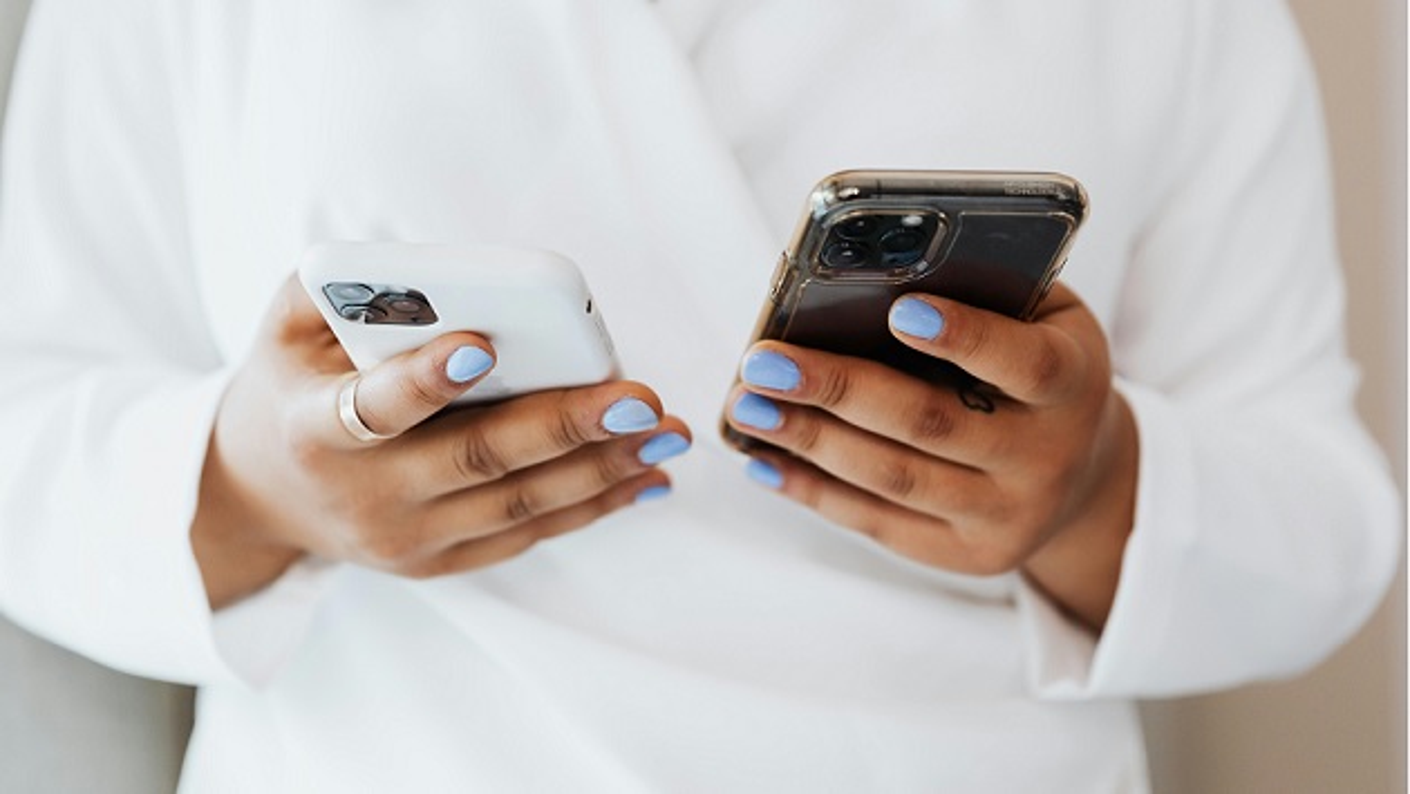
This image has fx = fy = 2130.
sensor-to-black smartphone @ (916, 256) distance: 24 in
farther from viewpoint the white smartphone @ (464, 300) vs the spot at (1265, 16): the spot at (1265, 16)
the phone camera module @ (878, 242) distance to camera: 24 in
the spot at (806, 157) camera distance: 29 in
depth of the spot at (556, 65): 29 in
depth reading for the spot at (912, 631): 30 in
distance the black smartphone @ (916, 256) to the white smartphone @ (464, 300): 5 in
